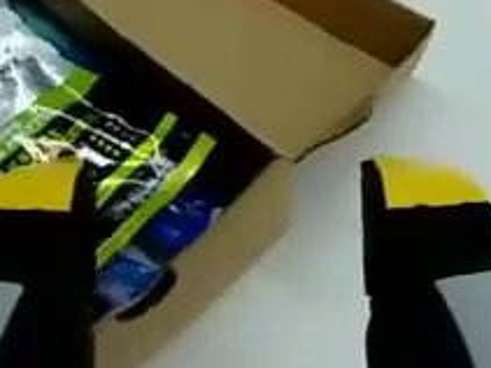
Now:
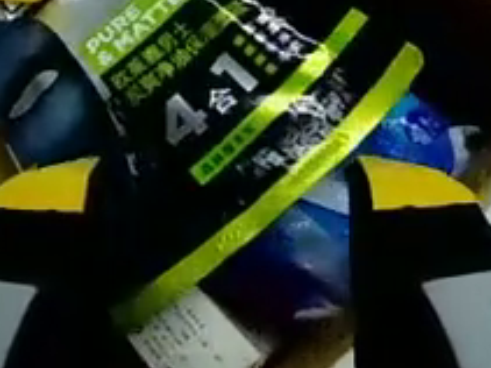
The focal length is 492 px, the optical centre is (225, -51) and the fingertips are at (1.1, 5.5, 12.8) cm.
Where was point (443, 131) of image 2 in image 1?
[207, 210]
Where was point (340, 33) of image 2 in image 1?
[163, 126]
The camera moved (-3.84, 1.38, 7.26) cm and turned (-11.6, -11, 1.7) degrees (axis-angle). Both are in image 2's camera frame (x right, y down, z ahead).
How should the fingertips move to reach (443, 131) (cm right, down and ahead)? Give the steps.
Match in image 1: (207, 210)
Lens distortion: too large to triangulate
Depth by eye ≈ 14.8 cm
Right of the camera ≈ 7.4 cm
Down from the camera ≈ 6.2 cm
Offset = (right, down, depth) - fingertips = (7.4, 6.2, 14.8) - (1.1, 5.5, 12.8) = (6.3, 0.7, 2.0) cm
Between the fingers? no
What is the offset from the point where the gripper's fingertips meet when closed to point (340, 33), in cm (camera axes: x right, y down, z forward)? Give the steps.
Match in image 1: (163, 126)
Lens distortion: too large to triangulate
Depth by eye ≈ 15.8 cm
Right of the camera = (x - centre x) × depth / focal length = (340 - 225) × 15.8 / 492 = 3.7 cm
Down from the camera = (y - centre y) × depth / focal length = (33 - (-51)) × 15.8 / 492 = 2.7 cm
Offset = (right, down, depth) - fingertips = (3.7, 2.7, 15.8) - (1.1, 5.5, 12.8) = (2.6, -2.8, 3.0) cm
Between the fingers? no
